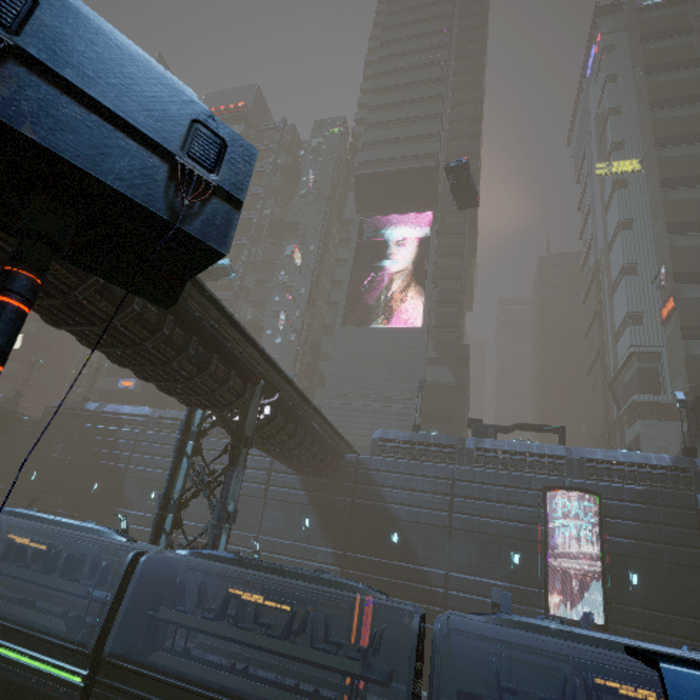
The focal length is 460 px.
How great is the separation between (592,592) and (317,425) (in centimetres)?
1647

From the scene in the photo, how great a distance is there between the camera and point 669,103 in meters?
57.3

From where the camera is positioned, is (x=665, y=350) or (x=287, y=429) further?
(x=665, y=350)

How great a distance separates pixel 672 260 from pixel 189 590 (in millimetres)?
53293

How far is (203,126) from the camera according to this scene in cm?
402

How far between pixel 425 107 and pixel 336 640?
56021 millimetres

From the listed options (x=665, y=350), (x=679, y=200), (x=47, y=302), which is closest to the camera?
(x=47, y=302)

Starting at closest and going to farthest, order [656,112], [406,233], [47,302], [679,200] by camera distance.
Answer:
1. [47,302]
2. [679,200]
3. [656,112]
4. [406,233]

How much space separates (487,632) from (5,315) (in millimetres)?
27934

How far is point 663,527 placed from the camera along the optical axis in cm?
2495

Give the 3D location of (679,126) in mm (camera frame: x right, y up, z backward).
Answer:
(36572, 25090, -55894)

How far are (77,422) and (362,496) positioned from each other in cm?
2612

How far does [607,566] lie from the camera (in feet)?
80.8

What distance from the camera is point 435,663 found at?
33.0 ft

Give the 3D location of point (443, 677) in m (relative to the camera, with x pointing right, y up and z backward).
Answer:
(4.77, -17.23, -24.14)

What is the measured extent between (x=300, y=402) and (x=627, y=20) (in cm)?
7736

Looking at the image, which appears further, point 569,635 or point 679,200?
point 679,200

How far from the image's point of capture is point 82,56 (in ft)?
10.9

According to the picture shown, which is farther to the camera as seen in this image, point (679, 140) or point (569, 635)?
point (679, 140)

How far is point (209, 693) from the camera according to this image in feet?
34.3

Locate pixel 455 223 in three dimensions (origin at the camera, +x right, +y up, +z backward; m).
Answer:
(11.58, 14.35, -53.81)

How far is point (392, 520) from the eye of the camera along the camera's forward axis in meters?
28.1

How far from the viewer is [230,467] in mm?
17237
